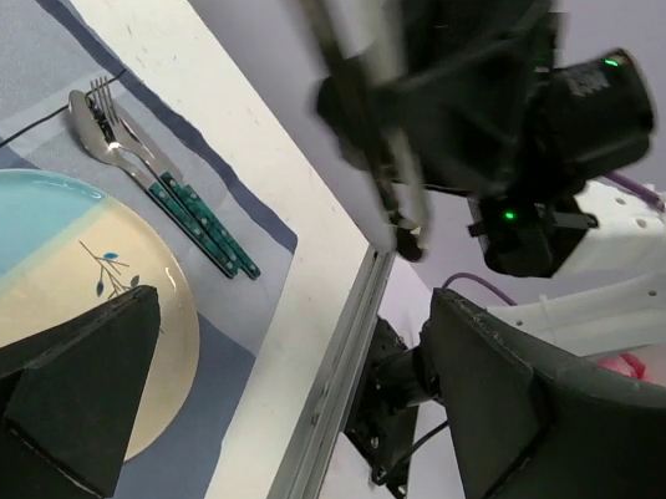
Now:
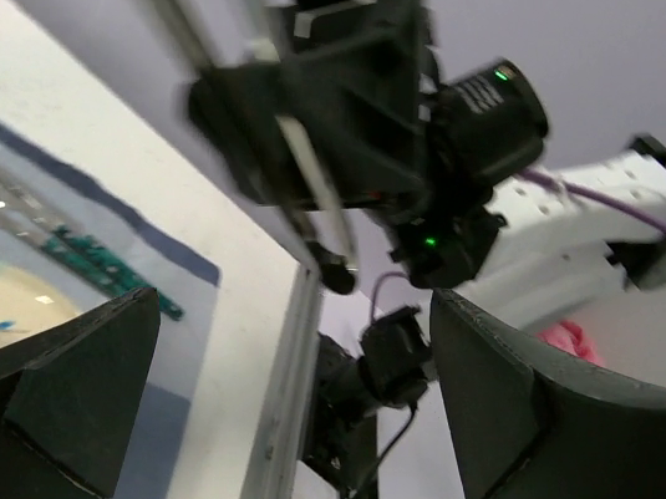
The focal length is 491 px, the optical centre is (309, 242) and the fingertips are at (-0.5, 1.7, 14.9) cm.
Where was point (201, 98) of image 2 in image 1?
[326, 91]
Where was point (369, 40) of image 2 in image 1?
[483, 56]
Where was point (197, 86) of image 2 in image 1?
[326, 82]
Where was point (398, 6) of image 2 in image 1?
[524, 15]
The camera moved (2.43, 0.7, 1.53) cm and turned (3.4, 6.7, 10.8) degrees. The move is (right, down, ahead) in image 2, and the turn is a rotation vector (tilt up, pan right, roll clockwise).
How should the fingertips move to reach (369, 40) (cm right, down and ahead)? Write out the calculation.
Match in image 1: (483, 56)
Lens distortion: small
Without the rotation = (483, 56) rotated by (-3.4, -6.7, -10.8) degrees = (385, 71)
Parallax in y = 71 − 40 = 31 px
Pixels from centre = 71 − 242 = -171 px
Depth = (focal length × move down − pixels from centre × move ahead) ÷ parallax = (491 × 0.7 − (-171) × 1.53) ÷ 31 = (343.7 − (-261.63)) ÷ 31 = 605.33 ÷ 31 = 19.5 cm
Right of the camera = (x − centre x) × depth ÷ focal length = (369 − 309) × 19.5 ÷ 491 = 2.4 cm
Down from the camera = (y − centre y) × depth ÷ focal length = (40 − 242) × 19.5 ÷ 491 = -8.0 cm
Offset = (right, down, depth) − fingertips = (2.4, -8.0, 19.5) − (-0.5, 1.7, 14.9) = (2.9, -9.7, 4.6) cm
Would the fingertips close on that exact spot? no
